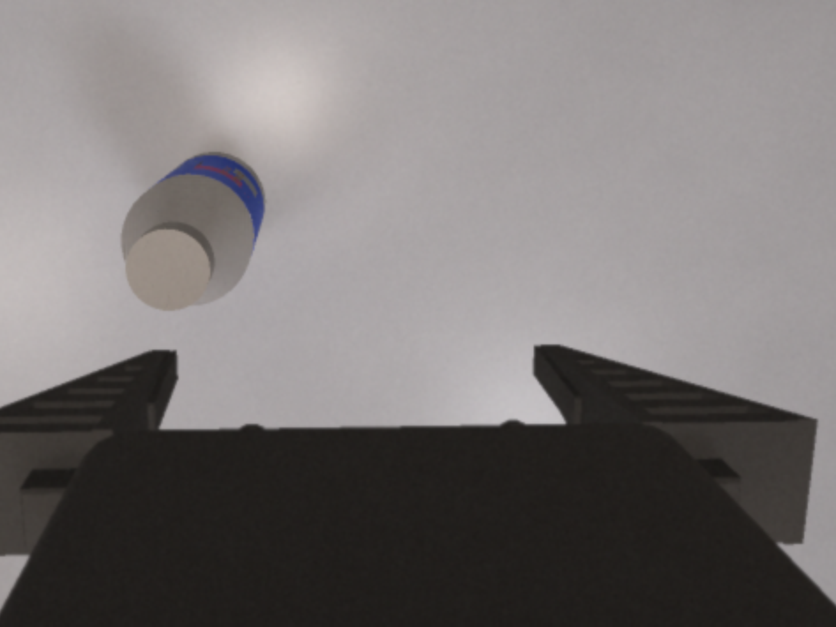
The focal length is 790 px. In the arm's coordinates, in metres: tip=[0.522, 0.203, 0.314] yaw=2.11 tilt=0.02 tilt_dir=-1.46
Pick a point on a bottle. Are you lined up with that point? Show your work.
Bottle: at (193, 232)
Going straight down, the gripper lands at: (329, 173)
Error right in the picture: about -0.052 m
Error up in the picture: about -0.003 m
Picture right, in the arm's axes = (cos(yaw), sin(yaw)) = (cos(2.11), sin(2.11)) = (-0.513, 0.858)
Picture up, in the arm's axes = (-sin(yaw), cos(yaw)) = (-0.858, -0.513)
Move = error right * picture right + error up * picture up = -0.052 * (-0.513, 0.858) + (-0.003) * (-0.858, -0.513) = (0.029, -0.043) m
New position = tip + move = (0.522, 0.203) + (0.029, -0.043) = (0.551, 0.160) m
Length of the move = sqrt(0.029^2 + (-0.043)^2) = 0.052 m
Lined up (within 0.02 m)? 0.052 >= 0.02, so no
